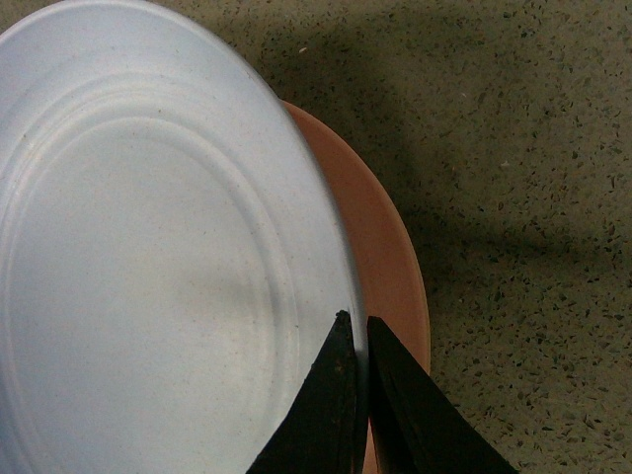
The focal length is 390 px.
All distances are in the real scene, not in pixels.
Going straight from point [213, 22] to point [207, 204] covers 15.5 centimeters.
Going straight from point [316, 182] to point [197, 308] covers 6.6 centimeters.
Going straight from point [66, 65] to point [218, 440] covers 14.5 centimeters.
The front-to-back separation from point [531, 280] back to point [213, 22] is 7.9 centimeters.
